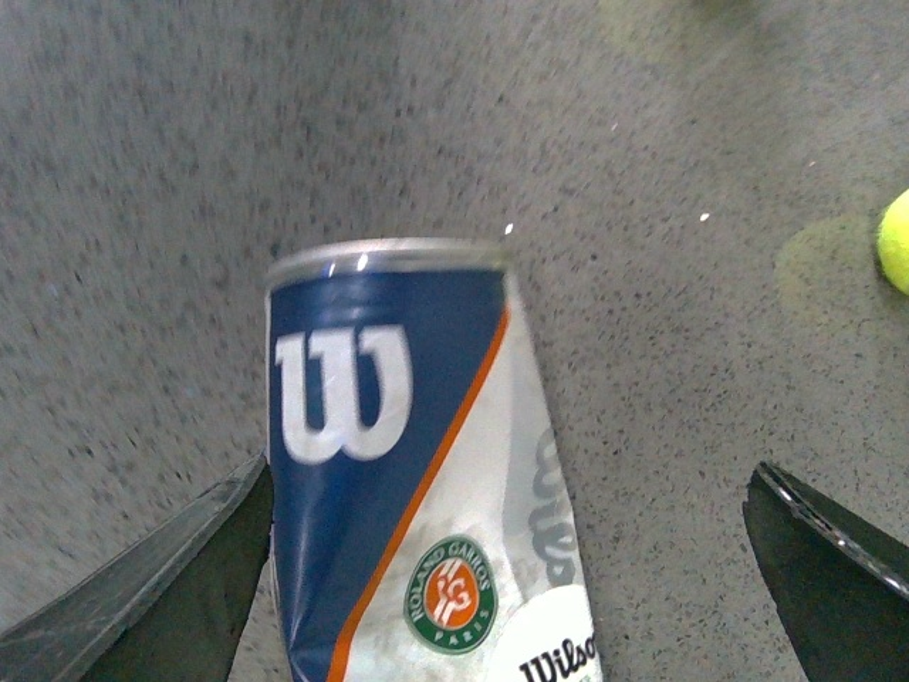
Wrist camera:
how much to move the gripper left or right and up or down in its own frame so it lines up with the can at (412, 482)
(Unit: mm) 18 to the left; 23 down
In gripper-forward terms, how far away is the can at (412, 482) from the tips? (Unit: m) 0.022
